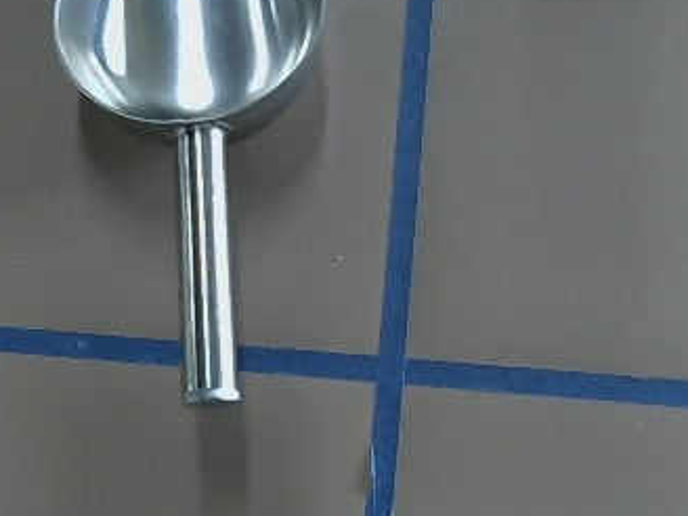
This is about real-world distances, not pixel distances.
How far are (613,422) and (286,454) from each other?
0.121 metres

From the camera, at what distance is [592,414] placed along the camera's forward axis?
14.21 inches

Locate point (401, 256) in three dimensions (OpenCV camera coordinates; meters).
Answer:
(0.022, 0.000, 0.372)

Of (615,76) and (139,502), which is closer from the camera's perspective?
(139,502)

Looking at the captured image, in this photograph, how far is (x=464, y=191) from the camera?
0.376m

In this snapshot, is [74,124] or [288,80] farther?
[74,124]

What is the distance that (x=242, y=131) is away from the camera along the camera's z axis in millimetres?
348

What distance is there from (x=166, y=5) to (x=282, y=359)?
139 mm

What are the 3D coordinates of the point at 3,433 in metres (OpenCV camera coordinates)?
(-0.131, 0.067, 0.363)

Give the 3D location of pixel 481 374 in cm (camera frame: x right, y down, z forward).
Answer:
(5.1, 4.4, 36.4)

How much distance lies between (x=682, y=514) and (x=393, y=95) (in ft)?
0.621

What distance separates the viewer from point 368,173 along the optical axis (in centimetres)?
37.8

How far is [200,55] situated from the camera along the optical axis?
1.179 ft

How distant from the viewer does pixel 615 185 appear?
37.5 cm

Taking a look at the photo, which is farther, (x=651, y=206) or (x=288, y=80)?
(x=651, y=206)

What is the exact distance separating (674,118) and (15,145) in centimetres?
25.5

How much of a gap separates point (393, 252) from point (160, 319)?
9.3 centimetres

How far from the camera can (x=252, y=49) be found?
360mm

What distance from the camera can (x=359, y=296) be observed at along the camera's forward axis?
369mm

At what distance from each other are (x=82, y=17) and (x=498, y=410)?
21.0cm

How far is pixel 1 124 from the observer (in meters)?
0.383
